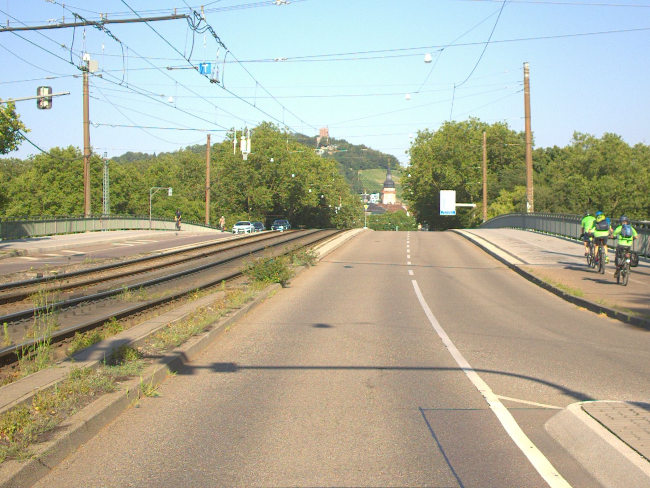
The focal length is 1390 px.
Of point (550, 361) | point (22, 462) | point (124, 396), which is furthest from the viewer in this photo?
point (550, 361)

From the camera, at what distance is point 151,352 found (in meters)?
15.5

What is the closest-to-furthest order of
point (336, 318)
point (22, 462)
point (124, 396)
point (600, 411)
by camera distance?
1. point (22, 462)
2. point (600, 411)
3. point (124, 396)
4. point (336, 318)

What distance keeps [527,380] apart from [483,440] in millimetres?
4175

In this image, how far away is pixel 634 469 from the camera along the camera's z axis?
834cm

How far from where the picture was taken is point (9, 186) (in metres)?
68.1

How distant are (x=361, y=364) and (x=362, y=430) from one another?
5.13 meters

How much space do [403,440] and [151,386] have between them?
3031 mm

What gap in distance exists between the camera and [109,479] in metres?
8.60

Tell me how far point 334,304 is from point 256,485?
62.4ft

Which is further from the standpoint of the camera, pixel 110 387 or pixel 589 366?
pixel 589 366

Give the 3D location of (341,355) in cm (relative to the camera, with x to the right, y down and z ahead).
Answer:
(20, 136, 1712)

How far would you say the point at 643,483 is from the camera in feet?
26.3

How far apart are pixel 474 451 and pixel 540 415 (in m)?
2.00

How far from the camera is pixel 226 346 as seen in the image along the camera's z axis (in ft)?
59.8

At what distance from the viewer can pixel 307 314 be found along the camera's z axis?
81.4 ft

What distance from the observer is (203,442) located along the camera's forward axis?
10.2 metres

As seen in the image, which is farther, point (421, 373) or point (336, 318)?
point (336, 318)

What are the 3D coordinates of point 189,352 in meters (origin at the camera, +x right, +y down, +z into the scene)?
(-1.55, 1.23, 15.96)

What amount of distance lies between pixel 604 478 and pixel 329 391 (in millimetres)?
5006

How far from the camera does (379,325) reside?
2222cm

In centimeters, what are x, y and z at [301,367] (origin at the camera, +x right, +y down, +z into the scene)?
(-26, 138, 1573)

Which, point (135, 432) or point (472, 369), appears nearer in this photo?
point (135, 432)
